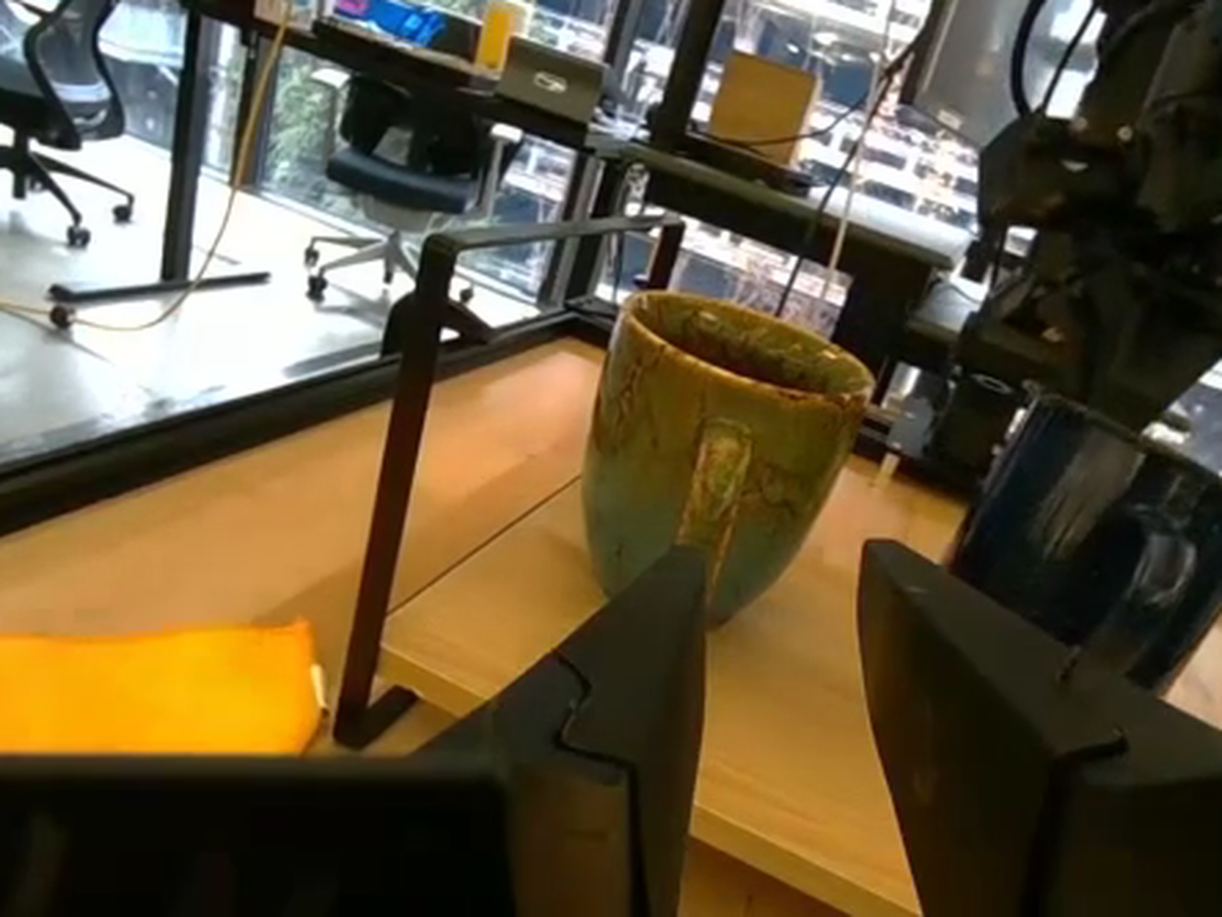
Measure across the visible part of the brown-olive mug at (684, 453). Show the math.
Real size ≈ 9.3 cm
Edge pixels: (589, 424), (828, 499)
Size in pixels = √((828 − 589)² + (499 − 424)²) = 250 px
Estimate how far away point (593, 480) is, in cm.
34.3
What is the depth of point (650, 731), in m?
0.065
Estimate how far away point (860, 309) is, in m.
1.148
